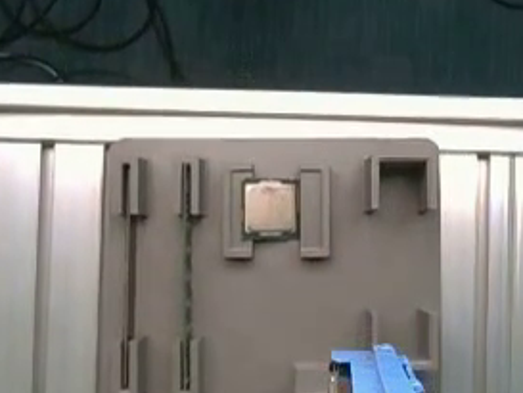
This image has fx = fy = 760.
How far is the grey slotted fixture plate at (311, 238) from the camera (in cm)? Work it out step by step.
True size ~ 20.6 cm
Edge pixels: (102, 316), (437, 316)
Size in pixels = 437 - 102 = 335 px
Distance from the camera = focal length * true size / size in pixels = 760 * 20.6 / 335 = 46.7 cm
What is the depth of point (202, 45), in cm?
130.7
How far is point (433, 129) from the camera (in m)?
0.490
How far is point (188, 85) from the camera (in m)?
1.305
